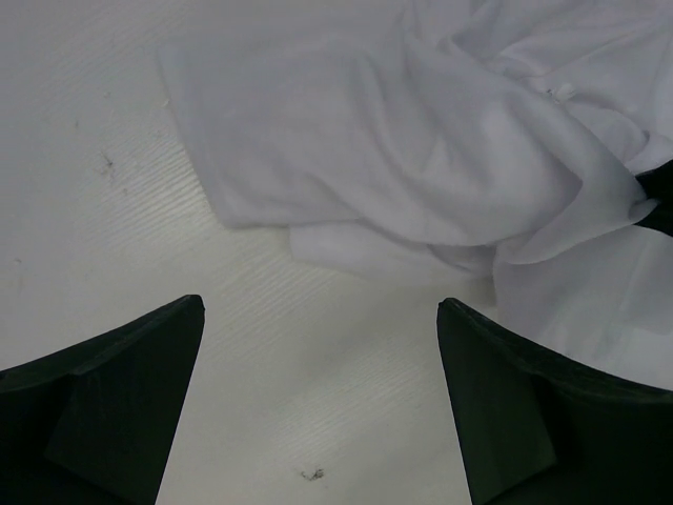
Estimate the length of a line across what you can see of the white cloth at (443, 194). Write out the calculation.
Real size ≈ 24.9 cm
Edges: (207, 194), (644, 194)
Size in the image = 644 - 207 = 437 px
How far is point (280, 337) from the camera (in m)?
0.30
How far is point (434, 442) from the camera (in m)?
0.31
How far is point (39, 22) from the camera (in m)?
0.28
